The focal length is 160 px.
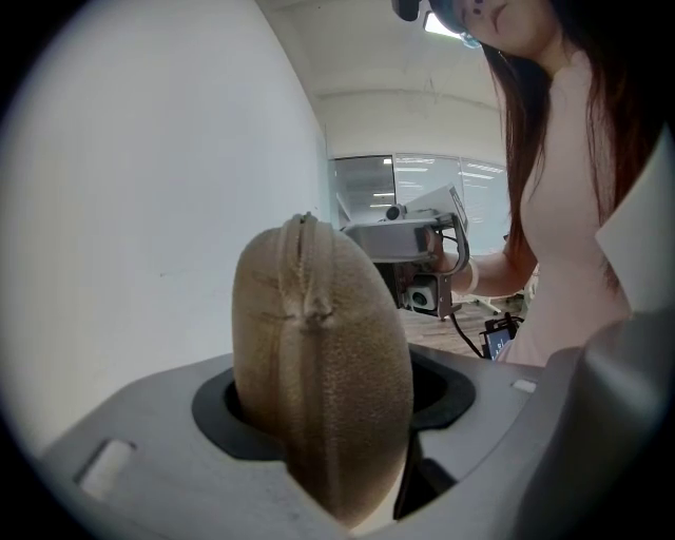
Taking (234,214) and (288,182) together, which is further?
(288,182)

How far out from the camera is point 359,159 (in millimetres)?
2639

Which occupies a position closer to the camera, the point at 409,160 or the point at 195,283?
the point at 195,283

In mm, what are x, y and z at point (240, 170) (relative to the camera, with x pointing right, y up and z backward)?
(-366, 374, -503)

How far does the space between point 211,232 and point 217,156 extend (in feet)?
0.840

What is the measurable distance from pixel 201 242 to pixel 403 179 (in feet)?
10.832

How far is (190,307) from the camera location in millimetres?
313

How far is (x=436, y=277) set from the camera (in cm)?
14.9

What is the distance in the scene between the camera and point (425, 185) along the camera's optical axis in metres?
2.671

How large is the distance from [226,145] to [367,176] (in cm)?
293.5

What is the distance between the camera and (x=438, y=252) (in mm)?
148

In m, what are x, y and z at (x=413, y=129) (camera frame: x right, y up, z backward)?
(1.395, 2.481, -2.141)

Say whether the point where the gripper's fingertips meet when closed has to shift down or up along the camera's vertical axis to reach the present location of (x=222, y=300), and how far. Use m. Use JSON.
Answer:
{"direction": "down", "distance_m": 0.048}

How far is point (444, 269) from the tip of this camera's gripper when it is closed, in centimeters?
12.6

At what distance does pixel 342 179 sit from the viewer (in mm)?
2882

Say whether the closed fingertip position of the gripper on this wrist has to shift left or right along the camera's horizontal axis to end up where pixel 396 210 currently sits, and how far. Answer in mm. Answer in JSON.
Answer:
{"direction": "right", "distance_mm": 64}

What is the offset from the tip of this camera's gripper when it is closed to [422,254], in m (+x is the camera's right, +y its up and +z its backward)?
(0.059, 0.063, -0.005)

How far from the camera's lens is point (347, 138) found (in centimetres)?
229.2

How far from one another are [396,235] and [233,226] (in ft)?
1.843

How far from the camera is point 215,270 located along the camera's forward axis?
1.342ft

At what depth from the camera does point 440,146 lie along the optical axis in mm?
2254

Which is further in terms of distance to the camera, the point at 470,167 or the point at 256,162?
the point at 470,167

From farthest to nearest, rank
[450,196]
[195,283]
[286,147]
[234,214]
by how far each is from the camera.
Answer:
[286,147]
[234,214]
[195,283]
[450,196]

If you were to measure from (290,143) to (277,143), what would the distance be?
0.762 ft

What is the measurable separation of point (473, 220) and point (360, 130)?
9.292 ft

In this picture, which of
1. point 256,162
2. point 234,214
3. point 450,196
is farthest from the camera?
point 256,162

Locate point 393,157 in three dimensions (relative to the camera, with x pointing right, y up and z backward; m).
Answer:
(1.084, 2.060, -2.539)
